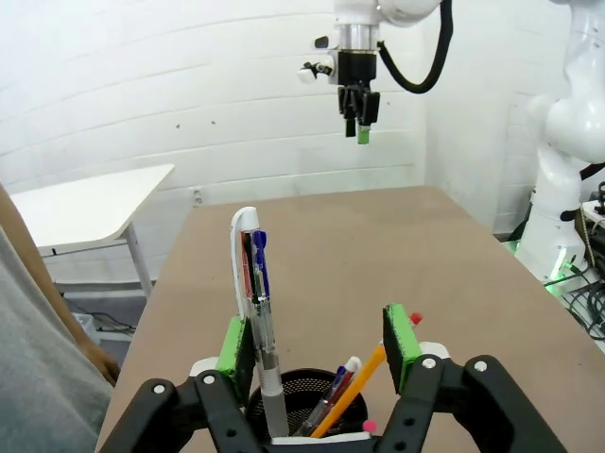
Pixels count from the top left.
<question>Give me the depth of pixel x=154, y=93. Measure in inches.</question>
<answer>57.6</answer>
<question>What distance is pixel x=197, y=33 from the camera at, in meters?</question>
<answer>1.354</answer>
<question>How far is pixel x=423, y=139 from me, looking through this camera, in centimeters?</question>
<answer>165.1</answer>
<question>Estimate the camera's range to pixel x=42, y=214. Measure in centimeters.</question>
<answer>85.3</answer>
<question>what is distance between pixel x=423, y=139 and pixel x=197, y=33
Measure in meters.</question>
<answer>1.235</answer>
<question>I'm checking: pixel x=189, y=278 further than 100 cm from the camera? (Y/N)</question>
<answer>N</answer>
